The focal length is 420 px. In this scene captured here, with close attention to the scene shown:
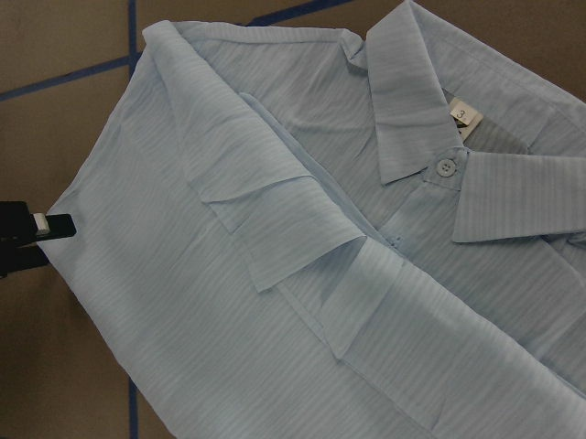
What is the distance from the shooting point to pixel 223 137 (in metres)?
0.357

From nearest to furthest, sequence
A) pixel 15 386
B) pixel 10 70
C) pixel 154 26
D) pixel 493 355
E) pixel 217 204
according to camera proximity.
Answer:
pixel 493 355, pixel 217 204, pixel 154 26, pixel 15 386, pixel 10 70

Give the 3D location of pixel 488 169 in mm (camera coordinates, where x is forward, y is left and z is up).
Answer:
(290, -133, 33)

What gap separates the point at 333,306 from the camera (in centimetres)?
32.0

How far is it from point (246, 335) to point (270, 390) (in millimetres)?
46

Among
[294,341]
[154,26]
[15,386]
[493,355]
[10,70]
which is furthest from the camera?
[10,70]

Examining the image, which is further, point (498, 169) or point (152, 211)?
point (152, 211)

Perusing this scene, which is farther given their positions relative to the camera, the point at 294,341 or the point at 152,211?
the point at 152,211

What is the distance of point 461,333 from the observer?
0.282 m

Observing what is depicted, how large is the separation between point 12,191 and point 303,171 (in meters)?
0.350

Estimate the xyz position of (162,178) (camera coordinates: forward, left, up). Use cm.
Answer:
(39.2, 12.2, 3.6)

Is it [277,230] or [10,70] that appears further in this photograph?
[10,70]

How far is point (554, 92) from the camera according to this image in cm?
27.9

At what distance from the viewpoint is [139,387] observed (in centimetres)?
37.7

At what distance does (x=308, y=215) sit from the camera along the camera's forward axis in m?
0.325

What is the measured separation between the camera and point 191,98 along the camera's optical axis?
37.2cm

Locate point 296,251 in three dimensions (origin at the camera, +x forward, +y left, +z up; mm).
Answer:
(331, -2, -26)

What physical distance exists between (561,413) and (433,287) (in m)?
0.104

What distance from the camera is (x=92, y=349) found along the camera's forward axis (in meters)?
0.410

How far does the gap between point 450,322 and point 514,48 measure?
19.4 cm

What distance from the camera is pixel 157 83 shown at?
402 millimetres

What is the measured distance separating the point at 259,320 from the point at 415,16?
263mm

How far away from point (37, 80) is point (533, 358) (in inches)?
21.25
